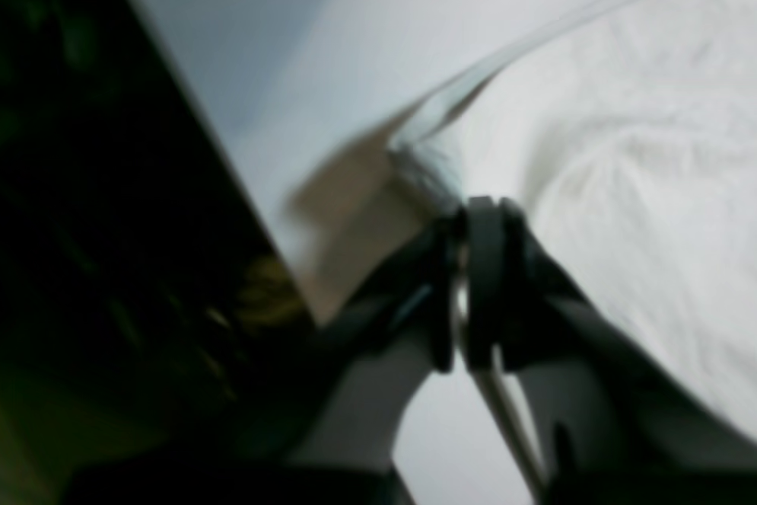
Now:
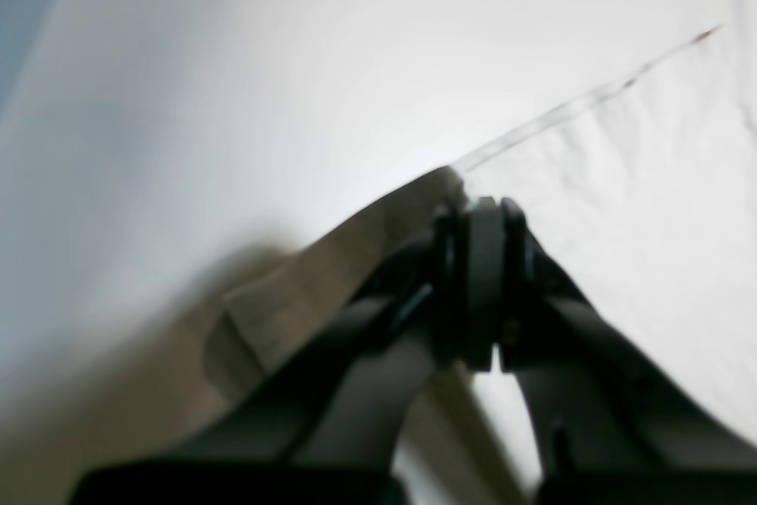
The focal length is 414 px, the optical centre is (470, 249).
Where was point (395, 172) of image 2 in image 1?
out of view
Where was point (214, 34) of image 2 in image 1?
out of view
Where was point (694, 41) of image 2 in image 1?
out of view
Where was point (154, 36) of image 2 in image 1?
out of view
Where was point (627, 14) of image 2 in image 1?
out of view
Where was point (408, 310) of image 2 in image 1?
on the gripper
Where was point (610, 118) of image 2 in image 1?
out of view
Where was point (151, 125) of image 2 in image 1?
out of view
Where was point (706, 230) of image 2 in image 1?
out of view
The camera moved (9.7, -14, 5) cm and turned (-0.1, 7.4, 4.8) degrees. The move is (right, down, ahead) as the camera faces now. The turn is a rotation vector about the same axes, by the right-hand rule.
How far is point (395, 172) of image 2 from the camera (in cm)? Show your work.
In image 1: out of view, so can't triangulate
Depth by eye ≈ 19.2 cm
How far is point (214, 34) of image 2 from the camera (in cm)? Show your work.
In image 1: out of view, so can't triangulate
Depth by eye ≈ 16.5 cm
